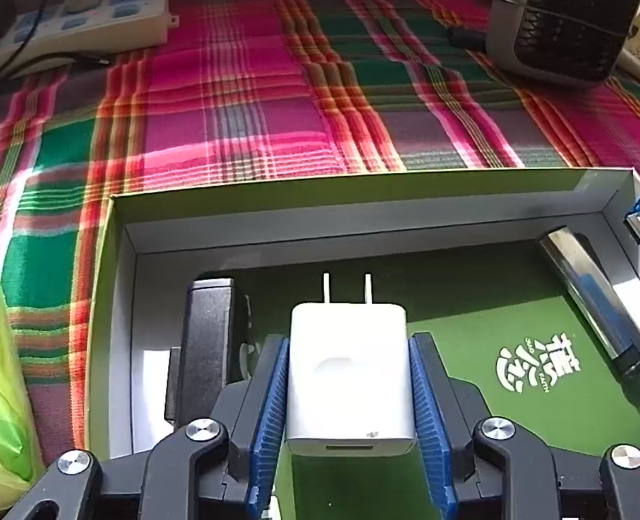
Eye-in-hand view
**Question:** Where along the depth axis is the green box at pixel (x=615, y=187), counting from the camera?
**Answer:** About 18.7 centimetres.

**Question:** Say which is nearer to the lens: pixel (x=315, y=431) or pixel (x=307, y=87).
**Answer:** Pixel (x=315, y=431).

**Question:** How far off is pixel (x=587, y=10) from whoever took this picture?
**Answer:** About 23.1 centimetres.

**Question:** pixel (x=237, y=159) or pixel (x=109, y=66) nearer to camera
**Answer:** Pixel (x=237, y=159).

**Question:** Pixel (x=47, y=175): more than 40 centimetres from the lens or not?
**Answer:** No.

**Question:** How far from the camera would you say pixel (x=16, y=126) is?
**Answer:** About 21.2 centimetres.

